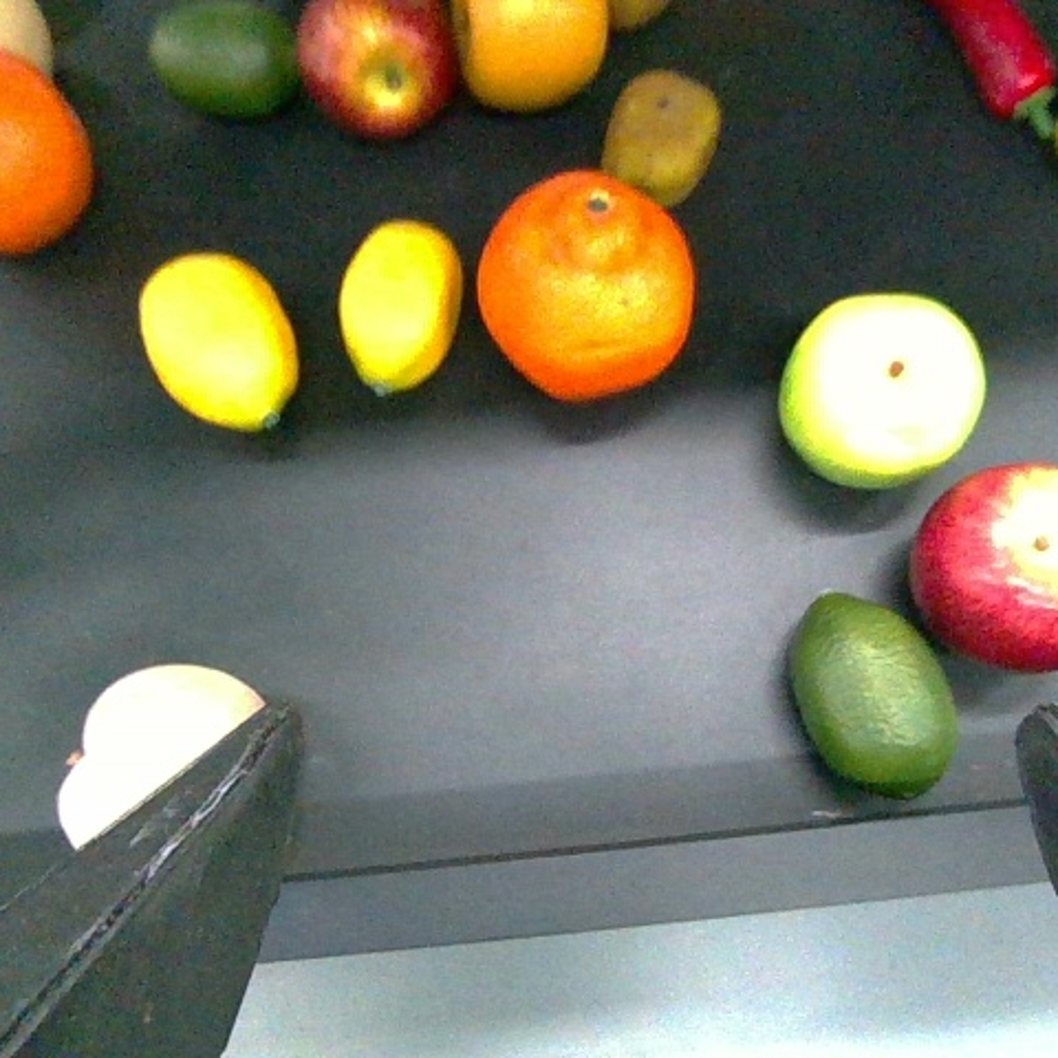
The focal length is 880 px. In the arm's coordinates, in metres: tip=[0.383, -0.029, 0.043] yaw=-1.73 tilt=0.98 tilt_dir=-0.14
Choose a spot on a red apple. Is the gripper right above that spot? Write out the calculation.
Red apple: at (1026, 565)
Going straight down, the gripper lands at: (621, 897)
Error right in the image: about 0.156 m
Error up in the image: about 0.117 m
Image right, in the arm's axes = (cos(yaw), sin(yaw)) = (cos(-1.73), sin(-1.73)) = (-0.159, -0.987)
Image up, in the arm's axes = (-sin(yaw), cos(yaw)) = (0.987, -0.159)
Move = error right * image right + error up * image up = 0.156 * (-0.159, -0.987) + 0.117 * (0.987, -0.159) = (0.091, -0.173) m
New position = tip + move = (0.383, -0.029) + (0.091, -0.173) = (0.474, -0.202) m
Distance to move = sqrt(0.091^2 + (-0.173)^2) = 0.195 m
Lined up (within 0.02 m)? 0.195 >= 0.02, so no
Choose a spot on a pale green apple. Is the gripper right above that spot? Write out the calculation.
Pale green apple: at (882, 389)
Going straight down, the gripper lands at: (621, 897)
Error right in the image: about 0.110 m
Error up in the image: about 0.193 m
Image right, in the arm's axes = (cos(yaw), sin(yaw)) = (cos(-1.73), sin(-1.73)) = (-0.159, -0.987)
Image up, in the arm's axes = (-sin(yaw), cos(yaw)) = (0.987, -0.159)
Move = error right * image right + error up * image up = 0.110 * (-0.159, -0.987) + 0.193 * (0.987, -0.159) = (0.173, -0.139) m
New position = tip + move = (0.383, -0.029) + (0.173, -0.139) = (0.556, -0.168) m
Distance to move = sqrt(0.173^2 + (-0.139)^2) = 0.222 m
Lined up (within 0.02 m)? 0.222 >= 0.02, so no
